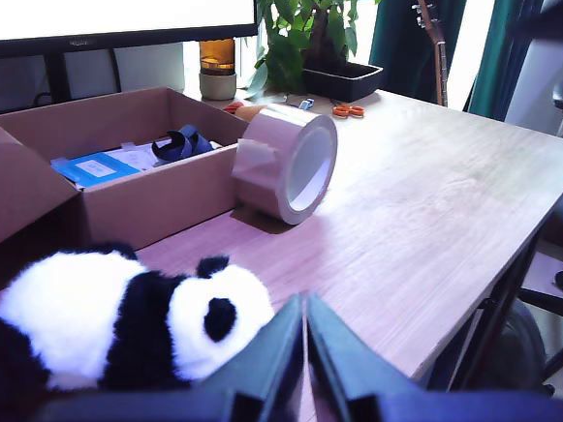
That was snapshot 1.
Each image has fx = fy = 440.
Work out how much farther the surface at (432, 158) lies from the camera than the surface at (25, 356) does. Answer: approximately 0.382 m
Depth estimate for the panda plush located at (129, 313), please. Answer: approximately 0.215 m
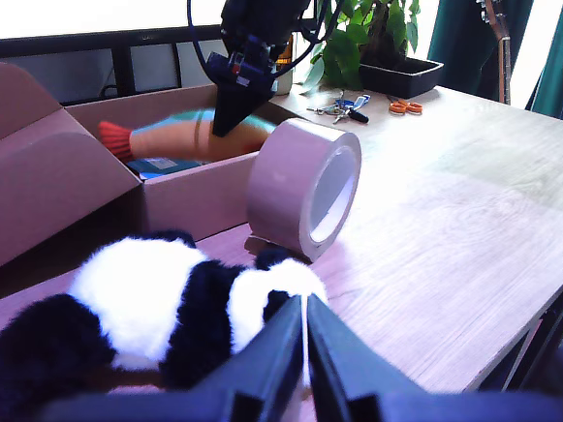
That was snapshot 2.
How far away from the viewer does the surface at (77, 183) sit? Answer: approximately 0.299 m
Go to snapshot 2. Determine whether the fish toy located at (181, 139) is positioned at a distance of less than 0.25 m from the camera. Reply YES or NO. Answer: NO
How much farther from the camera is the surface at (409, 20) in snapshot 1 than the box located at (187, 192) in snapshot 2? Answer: 0.762 m
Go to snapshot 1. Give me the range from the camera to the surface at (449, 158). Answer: approximately 0.594 m
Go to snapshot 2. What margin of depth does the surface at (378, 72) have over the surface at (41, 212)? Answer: approximately 0.491 m
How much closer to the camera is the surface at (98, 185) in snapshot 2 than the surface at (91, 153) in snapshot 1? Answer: 0.216 m
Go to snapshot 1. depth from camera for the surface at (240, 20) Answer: approximately 0.674 m
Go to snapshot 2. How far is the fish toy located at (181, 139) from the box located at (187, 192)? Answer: approximately 0.111 m
